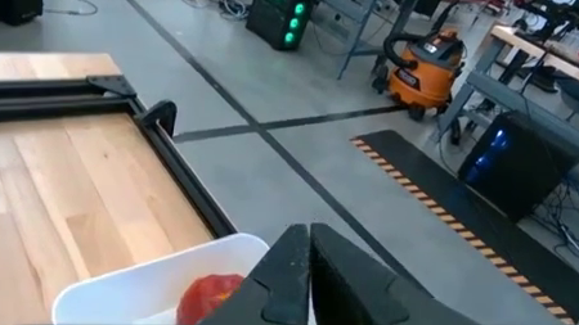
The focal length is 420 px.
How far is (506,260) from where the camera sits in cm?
220.7

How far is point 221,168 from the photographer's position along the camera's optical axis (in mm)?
2025

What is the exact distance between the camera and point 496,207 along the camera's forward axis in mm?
2640

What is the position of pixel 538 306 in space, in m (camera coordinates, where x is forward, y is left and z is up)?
(1.991, -1.166, -0.678)

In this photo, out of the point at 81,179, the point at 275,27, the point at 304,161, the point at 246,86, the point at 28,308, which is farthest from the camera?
the point at 275,27

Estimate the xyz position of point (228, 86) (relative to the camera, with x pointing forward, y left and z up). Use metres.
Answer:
(2.768, 0.409, 0.501)

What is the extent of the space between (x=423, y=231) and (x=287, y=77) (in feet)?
5.267

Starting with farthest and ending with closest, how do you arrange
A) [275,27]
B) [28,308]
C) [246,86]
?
[275,27] → [246,86] → [28,308]

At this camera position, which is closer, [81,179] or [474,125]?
[81,179]

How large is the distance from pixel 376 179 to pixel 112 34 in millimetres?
2044

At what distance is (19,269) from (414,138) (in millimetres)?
2945

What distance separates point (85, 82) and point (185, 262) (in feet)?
1.329

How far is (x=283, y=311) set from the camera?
62 mm

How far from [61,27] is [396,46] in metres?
2.752

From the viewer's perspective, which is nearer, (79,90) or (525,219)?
(79,90)

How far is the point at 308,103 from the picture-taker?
2966mm

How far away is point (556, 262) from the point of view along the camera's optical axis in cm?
235.8

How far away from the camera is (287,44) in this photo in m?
3.635

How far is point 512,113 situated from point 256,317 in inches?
113.85

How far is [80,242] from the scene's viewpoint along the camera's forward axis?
427mm

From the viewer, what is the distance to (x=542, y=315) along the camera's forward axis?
1.949 meters

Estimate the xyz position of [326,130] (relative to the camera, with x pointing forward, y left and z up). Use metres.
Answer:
(2.712, -0.230, 0.204)
